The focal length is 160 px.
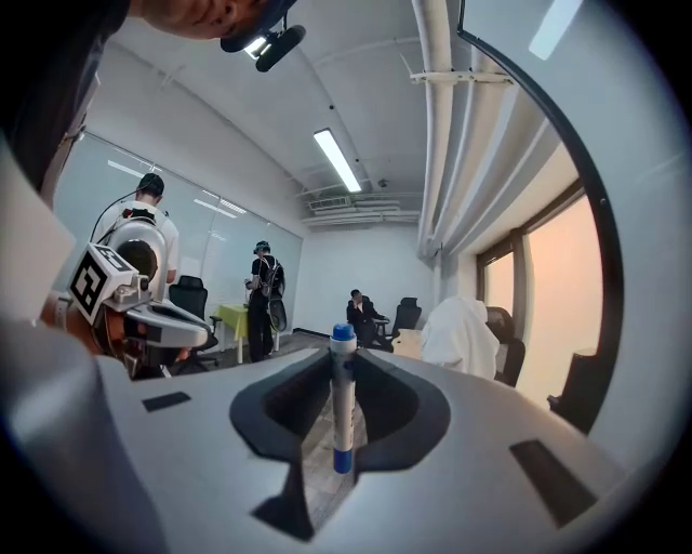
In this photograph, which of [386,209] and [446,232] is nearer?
[446,232]

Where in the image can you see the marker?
[342, 391]

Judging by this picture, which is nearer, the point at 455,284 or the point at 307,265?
the point at 455,284

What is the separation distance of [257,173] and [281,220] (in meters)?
0.984

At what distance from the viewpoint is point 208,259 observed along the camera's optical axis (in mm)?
1927

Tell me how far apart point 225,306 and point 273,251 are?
137.4cm

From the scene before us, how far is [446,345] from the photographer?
593 millimetres

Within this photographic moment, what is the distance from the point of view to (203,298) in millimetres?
1679

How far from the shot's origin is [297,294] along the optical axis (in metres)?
3.619

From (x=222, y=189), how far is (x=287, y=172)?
145.3 centimetres

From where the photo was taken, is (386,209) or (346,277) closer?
(386,209)

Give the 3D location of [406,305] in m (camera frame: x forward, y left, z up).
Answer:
(2.599, -0.987, -0.567)

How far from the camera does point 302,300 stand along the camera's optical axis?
3.564 metres

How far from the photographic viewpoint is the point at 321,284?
3463 millimetres

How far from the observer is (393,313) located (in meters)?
2.868

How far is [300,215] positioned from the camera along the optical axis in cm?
350.5

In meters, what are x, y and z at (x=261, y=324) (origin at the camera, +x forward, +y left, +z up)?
(1.964, 1.129, -0.694)

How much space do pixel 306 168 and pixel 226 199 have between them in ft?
4.779
